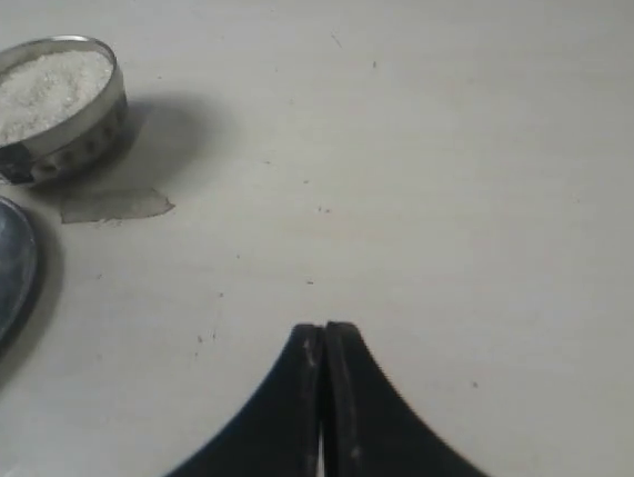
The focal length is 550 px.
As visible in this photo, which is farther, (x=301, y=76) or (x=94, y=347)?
(x=301, y=76)

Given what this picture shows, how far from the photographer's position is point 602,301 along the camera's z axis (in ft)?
1.000

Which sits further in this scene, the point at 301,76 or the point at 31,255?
the point at 301,76

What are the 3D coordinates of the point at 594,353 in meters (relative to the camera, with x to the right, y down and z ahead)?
(0.144, 0.059, 0.287)

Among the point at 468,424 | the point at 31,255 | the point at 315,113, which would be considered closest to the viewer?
the point at 468,424

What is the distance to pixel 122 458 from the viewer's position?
0.288 m

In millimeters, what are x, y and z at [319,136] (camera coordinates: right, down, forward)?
(2, -81, 430)

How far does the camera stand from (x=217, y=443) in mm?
74

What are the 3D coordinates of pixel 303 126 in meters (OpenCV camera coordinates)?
(-0.011, -0.091, 0.441)

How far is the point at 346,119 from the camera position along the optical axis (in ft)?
1.441

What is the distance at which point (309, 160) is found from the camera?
0.414 m

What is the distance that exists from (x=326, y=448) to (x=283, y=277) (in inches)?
9.56

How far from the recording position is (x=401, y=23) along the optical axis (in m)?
0.519

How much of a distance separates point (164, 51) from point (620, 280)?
1.492 feet

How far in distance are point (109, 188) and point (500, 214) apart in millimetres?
288

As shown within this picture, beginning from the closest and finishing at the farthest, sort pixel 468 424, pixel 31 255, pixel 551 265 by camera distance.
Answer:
pixel 468 424 → pixel 551 265 → pixel 31 255

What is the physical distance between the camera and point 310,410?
83 millimetres

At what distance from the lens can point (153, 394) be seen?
309 mm

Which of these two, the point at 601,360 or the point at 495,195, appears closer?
the point at 601,360

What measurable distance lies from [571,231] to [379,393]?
0.958ft

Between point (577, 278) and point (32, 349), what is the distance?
1.068 ft

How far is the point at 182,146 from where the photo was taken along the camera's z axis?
0.446 m

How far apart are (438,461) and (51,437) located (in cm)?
29.0
